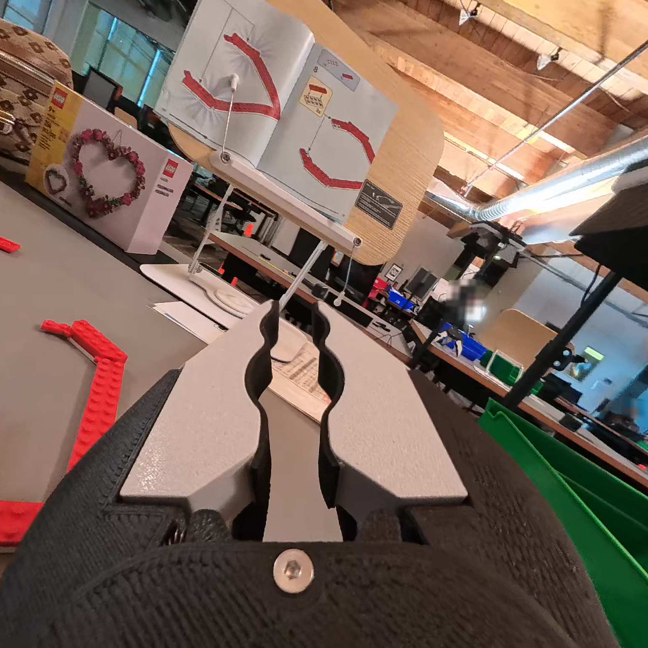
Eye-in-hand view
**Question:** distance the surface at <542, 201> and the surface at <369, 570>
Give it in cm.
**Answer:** 536.1

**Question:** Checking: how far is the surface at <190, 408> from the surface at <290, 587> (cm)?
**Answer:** 4.5

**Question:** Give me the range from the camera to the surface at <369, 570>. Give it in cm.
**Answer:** 5.0

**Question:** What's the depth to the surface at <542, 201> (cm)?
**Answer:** 447.7

